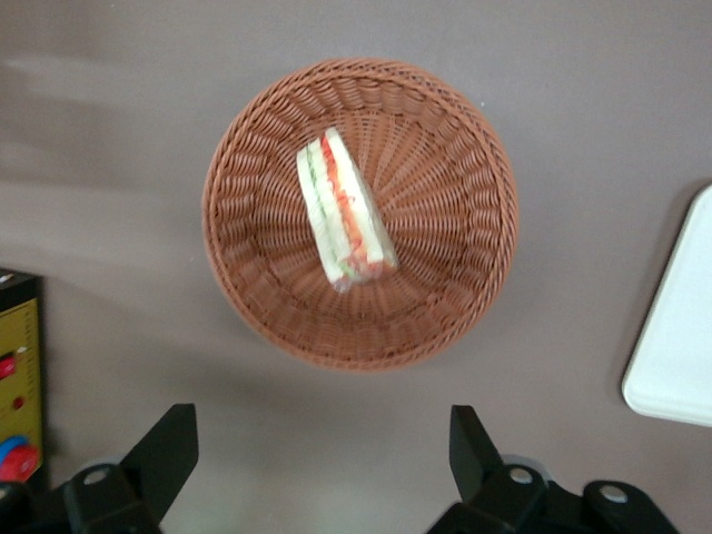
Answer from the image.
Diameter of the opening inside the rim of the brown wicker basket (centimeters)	27.2
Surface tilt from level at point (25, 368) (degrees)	88
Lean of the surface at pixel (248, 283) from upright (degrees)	29
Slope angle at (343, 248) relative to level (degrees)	37
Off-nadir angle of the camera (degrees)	15
